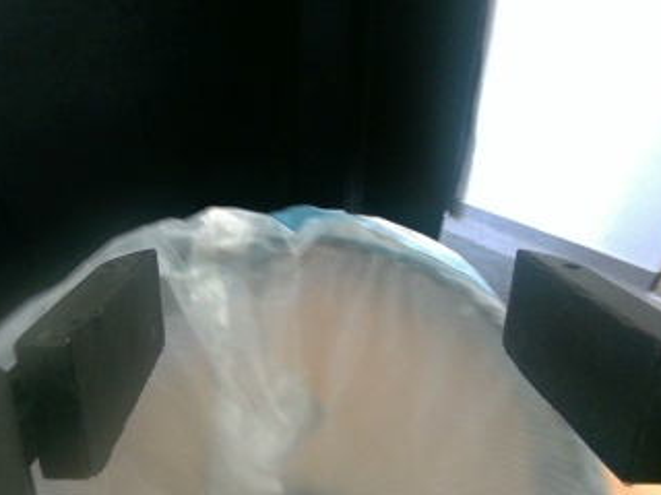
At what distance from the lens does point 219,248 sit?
0.832 ft

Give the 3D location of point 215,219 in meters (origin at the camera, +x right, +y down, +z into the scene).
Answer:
(-0.067, -0.016, 0.257)

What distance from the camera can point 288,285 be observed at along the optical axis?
0.264m

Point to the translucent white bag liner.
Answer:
(312, 349)

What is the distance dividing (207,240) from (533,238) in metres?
1.820

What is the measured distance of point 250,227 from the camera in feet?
0.846

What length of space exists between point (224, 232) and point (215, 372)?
0.082 m

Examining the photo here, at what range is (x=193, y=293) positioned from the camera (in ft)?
0.810

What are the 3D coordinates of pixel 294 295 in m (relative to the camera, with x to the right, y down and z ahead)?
(-0.022, 0.029, 0.265)

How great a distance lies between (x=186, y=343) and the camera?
9.71 inches

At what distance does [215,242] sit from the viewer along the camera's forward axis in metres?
0.254

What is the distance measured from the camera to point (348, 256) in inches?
10.24

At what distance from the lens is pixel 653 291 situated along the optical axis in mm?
1688

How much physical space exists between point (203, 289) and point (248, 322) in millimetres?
34
